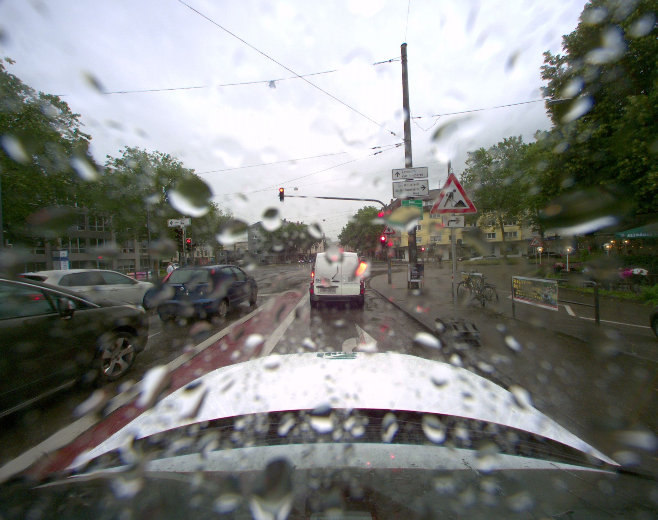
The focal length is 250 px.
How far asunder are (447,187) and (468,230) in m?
56.6

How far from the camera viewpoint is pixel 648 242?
1979 cm

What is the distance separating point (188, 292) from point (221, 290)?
0.76 metres

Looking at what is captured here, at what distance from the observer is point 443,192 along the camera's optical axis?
14.4 feet

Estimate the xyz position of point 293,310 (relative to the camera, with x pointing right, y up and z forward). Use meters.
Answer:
(-1.21, -1.55, 7.50)

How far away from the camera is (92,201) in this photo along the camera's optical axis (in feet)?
108

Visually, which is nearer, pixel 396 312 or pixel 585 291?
pixel 396 312

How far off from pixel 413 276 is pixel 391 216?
3.15m

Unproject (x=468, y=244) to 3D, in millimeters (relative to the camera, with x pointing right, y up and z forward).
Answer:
(29508, 3078, 53736)

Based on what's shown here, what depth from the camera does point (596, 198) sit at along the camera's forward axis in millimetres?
15560

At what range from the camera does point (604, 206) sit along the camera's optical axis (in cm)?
1445

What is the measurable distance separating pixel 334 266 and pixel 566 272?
13.6m

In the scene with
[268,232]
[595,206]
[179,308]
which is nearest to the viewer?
[179,308]

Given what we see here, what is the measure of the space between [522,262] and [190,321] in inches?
1482

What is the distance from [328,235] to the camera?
7.55 m

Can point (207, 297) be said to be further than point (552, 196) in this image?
No

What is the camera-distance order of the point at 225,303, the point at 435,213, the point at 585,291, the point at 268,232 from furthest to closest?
the point at 268,232
the point at 585,291
the point at 225,303
the point at 435,213

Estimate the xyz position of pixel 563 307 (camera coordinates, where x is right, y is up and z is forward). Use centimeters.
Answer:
(787, -164, 842)

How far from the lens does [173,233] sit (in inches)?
1686

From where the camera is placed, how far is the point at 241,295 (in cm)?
759

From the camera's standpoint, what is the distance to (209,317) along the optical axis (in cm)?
612

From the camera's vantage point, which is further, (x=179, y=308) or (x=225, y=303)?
(x=225, y=303)

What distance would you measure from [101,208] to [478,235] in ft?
226
